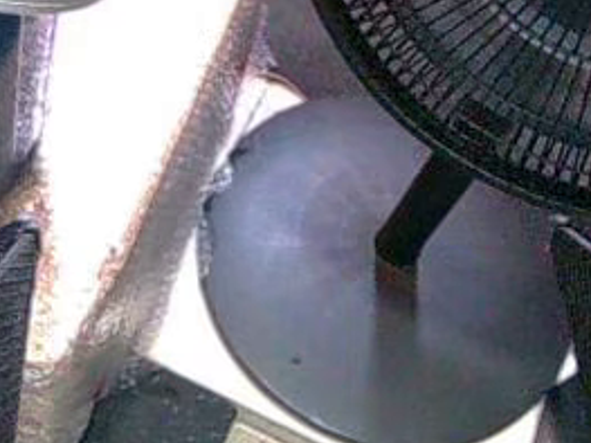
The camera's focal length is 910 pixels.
What's the distance from my viewpoint to the point at [306, 86] in centimeters? Use a full sentence. -> The photo places the point at [306, 86] at a depth of 94.3 cm.
How far is the point at [576, 183] from where the picture was taken in centimeters? Use a full sentence. -> The point at [576, 183] lies at roughly 49.1 cm from the camera.
Farther one, the point at [508, 430] or the point at [398, 55]? Use a full sentence. -> Between the point at [398, 55] and the point at [508, 430], the one that lies farther from the camera is the point at [508, 430].
How far back from the lens is the point at [578, 118] in centimeters? Use a full sentence. -> Seen from the camera, the point at [578, 118] lies at a depth of 47.6 cm.
is the point at [340, 390] closer than 60 cm to the camera -> No
How much is the distance from the point at [576, 183] to the point at [508, 430] in centimeters? Use a full sentence. -> As the crow flies, the point at [576, 183] to the point at [508, 430] is 37.0 cm.
Kindly provide the distance between the point at [578, 118] and the point at [398, 55]. [centimeters] Use a full sentence. -> The point at [578, 118] and the point at [398, 55] are 9.6 cm apart.
How much distance lies between the point at [340, 390] and the point at [3, 435], point to point in centimeters? Use a full sentence. -> The distance of the point at [340, 390] from the point at [3, 435] is about 68.7 cm.
